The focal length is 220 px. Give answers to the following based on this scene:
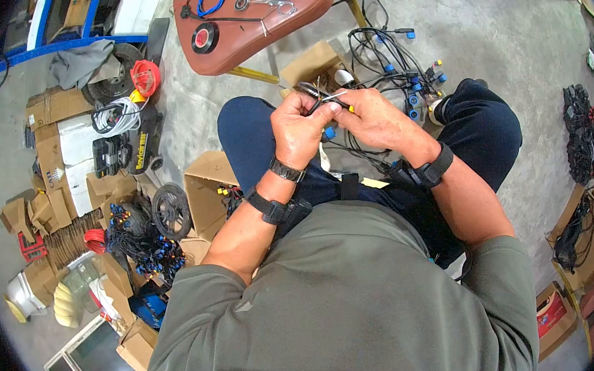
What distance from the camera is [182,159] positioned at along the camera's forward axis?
123.7 cm

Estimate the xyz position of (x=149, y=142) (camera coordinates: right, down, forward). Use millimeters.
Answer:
(-958, -268, 1185)

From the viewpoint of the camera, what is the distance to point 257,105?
1.316ft

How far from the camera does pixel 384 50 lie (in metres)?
0.62

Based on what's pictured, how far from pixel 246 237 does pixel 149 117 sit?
1184 millimetres

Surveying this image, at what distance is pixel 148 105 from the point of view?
3.389 feet

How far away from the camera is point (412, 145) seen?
0.852 ft

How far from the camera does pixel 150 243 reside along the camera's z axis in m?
1.28

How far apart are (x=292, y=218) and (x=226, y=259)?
5.12 inches

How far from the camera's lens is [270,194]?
1.078 feet

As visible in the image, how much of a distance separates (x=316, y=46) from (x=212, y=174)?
569 mm

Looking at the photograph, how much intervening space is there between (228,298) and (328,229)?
0.541ft

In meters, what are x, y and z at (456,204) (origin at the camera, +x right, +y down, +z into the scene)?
(0.218, 0.028, 0.244)

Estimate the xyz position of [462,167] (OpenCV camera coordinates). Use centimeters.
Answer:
(22.7, -2.3, 24.1)

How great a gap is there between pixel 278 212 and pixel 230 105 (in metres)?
0.23

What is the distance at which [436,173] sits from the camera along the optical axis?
0.25 metres

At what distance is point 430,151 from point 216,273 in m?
0.34

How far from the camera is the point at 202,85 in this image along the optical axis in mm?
965
